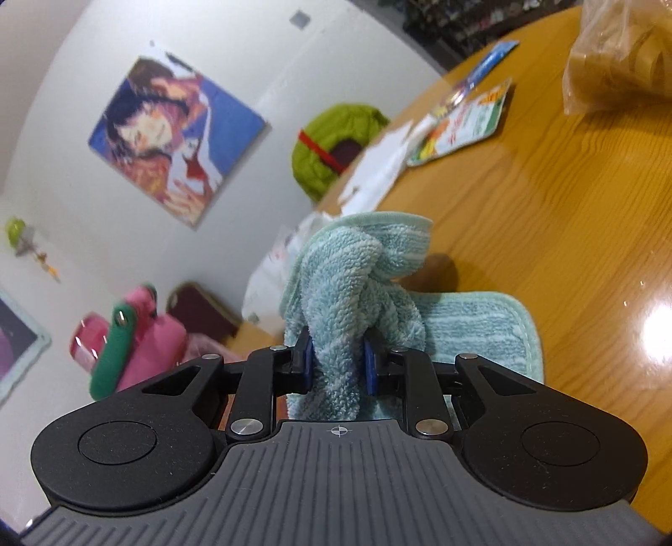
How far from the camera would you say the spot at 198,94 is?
Looks like 132.3 cm.
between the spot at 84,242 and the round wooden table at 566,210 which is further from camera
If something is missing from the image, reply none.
The spot at 84,242 is deeper.
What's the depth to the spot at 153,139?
The spot at 153,139 sits about 135.8 cm away.
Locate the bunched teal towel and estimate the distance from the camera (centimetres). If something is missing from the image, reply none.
356,286, 12.5 cm
